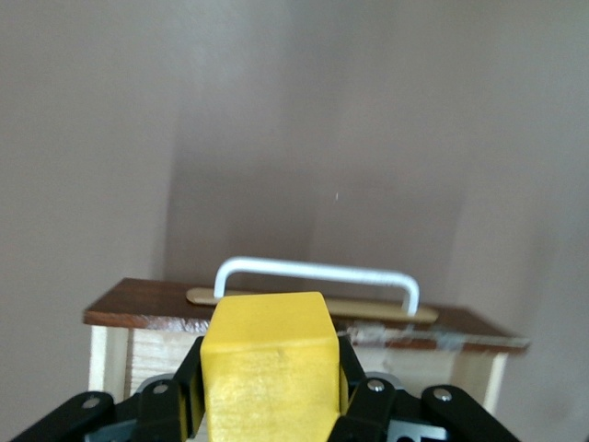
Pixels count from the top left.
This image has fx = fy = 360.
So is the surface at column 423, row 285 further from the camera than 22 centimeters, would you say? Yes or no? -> yes
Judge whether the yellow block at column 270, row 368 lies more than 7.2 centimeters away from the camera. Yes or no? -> yes
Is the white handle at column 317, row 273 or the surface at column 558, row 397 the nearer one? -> the white handle at column 317, row 273
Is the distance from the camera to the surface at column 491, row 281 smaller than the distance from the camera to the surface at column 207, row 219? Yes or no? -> no
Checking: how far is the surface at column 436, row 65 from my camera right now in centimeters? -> 40.4 centimeters
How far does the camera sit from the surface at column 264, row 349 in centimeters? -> 12.6 centimeters
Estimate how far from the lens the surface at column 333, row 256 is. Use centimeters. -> 43.1 centimeters
